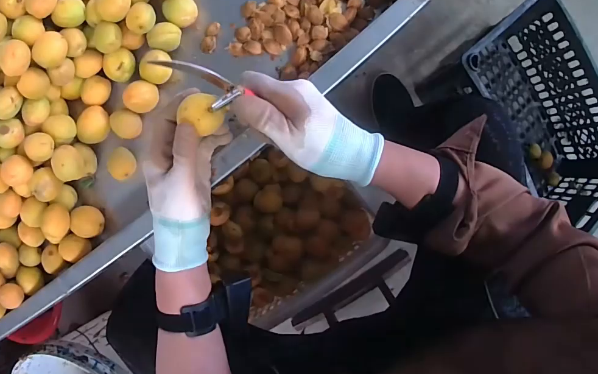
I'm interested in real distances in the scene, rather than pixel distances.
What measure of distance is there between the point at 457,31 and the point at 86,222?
912mm

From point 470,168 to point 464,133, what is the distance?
4.0cm

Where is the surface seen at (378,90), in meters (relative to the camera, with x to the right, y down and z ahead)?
(0.188, -0.210, 0.821)

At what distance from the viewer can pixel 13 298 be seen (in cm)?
39.5

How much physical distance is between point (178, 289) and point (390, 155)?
9.17 inches

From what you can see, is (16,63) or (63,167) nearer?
(16,63)

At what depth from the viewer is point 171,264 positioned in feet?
1.10

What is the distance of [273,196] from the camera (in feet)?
2.10

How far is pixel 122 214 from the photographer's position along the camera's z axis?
1.582 ft

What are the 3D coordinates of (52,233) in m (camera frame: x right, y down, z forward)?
(-0.297, 0.070, 0.390)

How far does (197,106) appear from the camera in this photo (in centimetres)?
30.8

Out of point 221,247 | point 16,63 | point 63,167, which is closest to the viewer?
point 16,63

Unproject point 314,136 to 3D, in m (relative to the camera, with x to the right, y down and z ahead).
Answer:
(0.013, -0.041, 0.306)

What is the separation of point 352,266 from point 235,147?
299mm

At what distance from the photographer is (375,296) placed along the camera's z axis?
2.670 feet

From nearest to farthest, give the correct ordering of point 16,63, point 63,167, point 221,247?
1. point 16,63
2. point 63,167
3. point 221,247

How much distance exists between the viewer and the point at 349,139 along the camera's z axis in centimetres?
31.8

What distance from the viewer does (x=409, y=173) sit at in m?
0.33

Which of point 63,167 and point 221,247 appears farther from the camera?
point 221,247

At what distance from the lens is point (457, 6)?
32.91 inches

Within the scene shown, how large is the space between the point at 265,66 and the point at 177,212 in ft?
0.73

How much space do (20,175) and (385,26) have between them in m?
0.46
